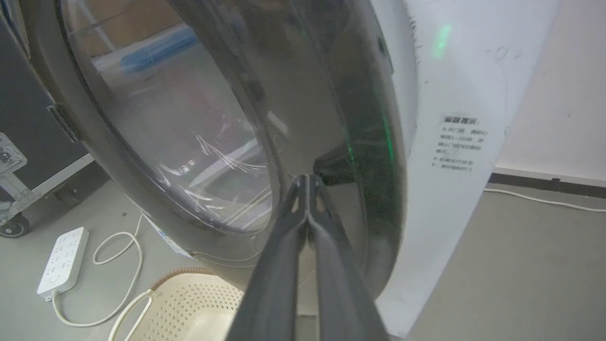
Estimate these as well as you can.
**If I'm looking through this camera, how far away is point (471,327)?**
Roughly 45.6 cm

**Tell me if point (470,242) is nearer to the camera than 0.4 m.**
No

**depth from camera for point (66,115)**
Roughly 32.5 cm

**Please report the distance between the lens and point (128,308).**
Roughly 41.6 cm

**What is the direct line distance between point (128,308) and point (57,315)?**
Roughly 40.0 cm

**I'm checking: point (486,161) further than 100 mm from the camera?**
Yes

